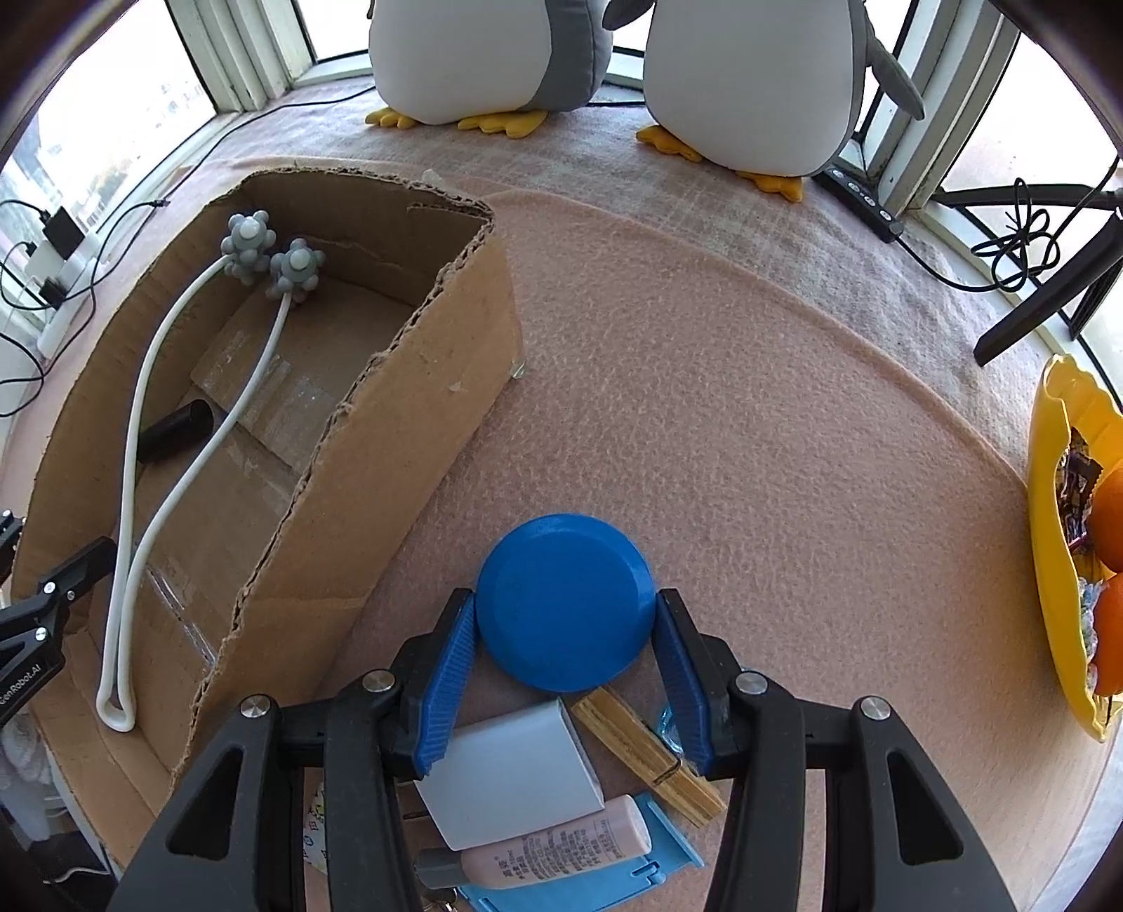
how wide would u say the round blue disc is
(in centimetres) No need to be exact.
Side to side, the width of the round blue disc is about 5cm.
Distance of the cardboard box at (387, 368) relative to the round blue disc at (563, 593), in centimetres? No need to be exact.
Measured point to point, the round blue disc at (563, 593) and the cardboard box at (387, 368) are 7cm apart.
